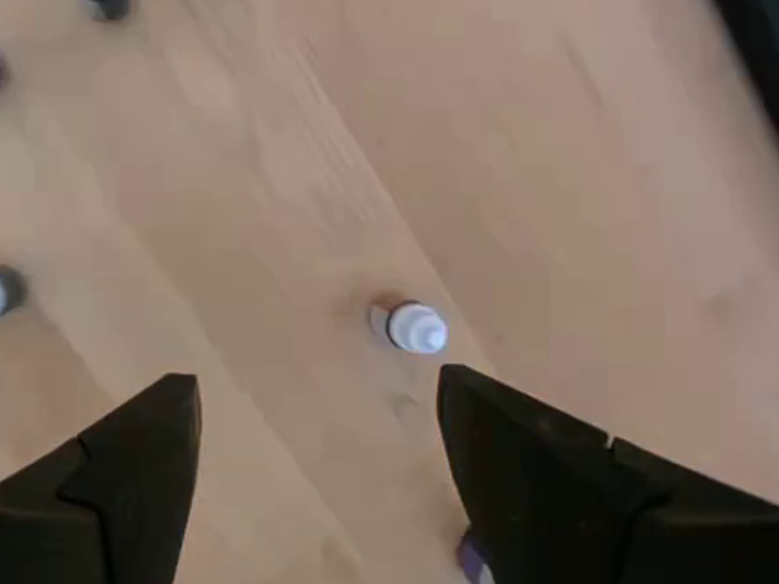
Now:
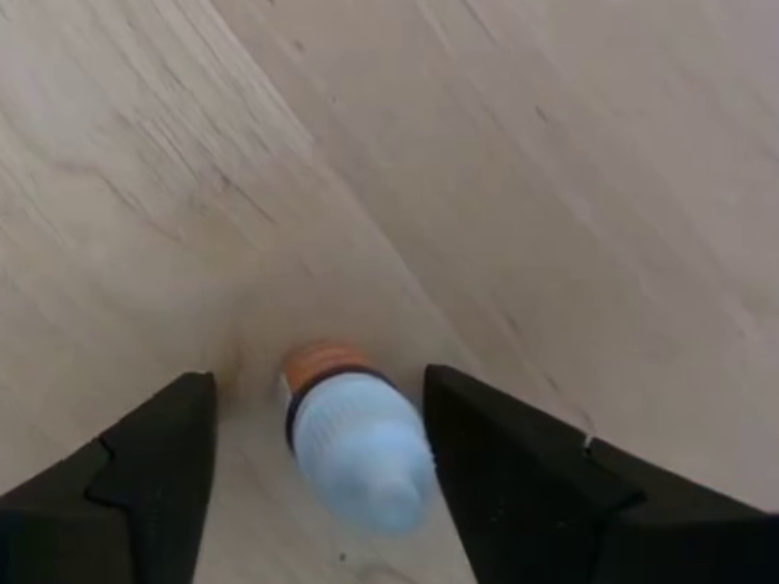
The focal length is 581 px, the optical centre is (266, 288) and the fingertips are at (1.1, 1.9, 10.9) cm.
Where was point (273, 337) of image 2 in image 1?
[370, 290]
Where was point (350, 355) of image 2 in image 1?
[406, 298]
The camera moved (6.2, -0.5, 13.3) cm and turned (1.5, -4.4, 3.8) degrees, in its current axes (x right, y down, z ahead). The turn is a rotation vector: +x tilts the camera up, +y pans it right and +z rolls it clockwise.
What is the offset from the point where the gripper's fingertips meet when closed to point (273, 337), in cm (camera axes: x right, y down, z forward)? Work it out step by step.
Same point in image 1: (370, 290)
Lens distortion: small
Corrected for the turn = (370, 290) rotated by (-1.5, 4.4, -3.8) degrees = (417, 297)
Parallax in x = 417 − 273 = 144 px
Pixels from centre = 417 − 266 = 151 px
Depth = (focal length × move right − pixels from centre × move ahead) ÷ parallax = (581 × 6.2 − 151 × 13.3) ÷ 144 = (3602.2 − 2008.3) ÷ 144 = 1593.9 ÷ 144 = 11.1 cm
Right of the camera = (x − centre x) × depth ÷ focal length = (273 − 266) × 11.1 ÷ 581 = 0.1 cm
Down from the camera = (y − centre y) × depth ÷ focal length = (337 − 288) × 11.1 ÷ 581 = 0.9 cm
From the fingertips = (right, down, depth) − fingertips = (0.1, 0.9, 11.1) − (1.1, 1.9, 10.9) = (-1.0, -1.0, 0.2) cm
Between the fingers? yes
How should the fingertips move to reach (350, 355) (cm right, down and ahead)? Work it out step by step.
Same point in image 1: (406, 298)
Lens distortion: small
Corrected for the turn = (406, 298) rotated by (-1.5, 4.4, -3.8) degrees = (455, 303)
Parallax in x = 455 − 350 = 105 px
Pixels from centre = 455 − 266 = 189 px
Depth = (focal length × move right − pixels from centre × move ahead) ÷ parallax = (581 × 6.2 − 189 × 13.3) ÷ 105 = (3602.2 − 2513.7) ÷ 105 = 1088.5 ÷ 105 = 10.4 cm
Right of the camera = (x − centre x) × depth ÷ focal length = (350 − 266) × 10.4 ÷ 581 = 1.5 cm
Down from the camera = (y − centre y) × depth ÷ focal length = (355 − 288) × 10.4 ÷ 581 = 1.2 cm
From the fingertips = (right, down, depth) − fingertips = (1.5, 1.2, 10.4) − (1.1, 1.9, 10.9) = (0.4, -0.7, -0.5) cm
Between the fingers? yes
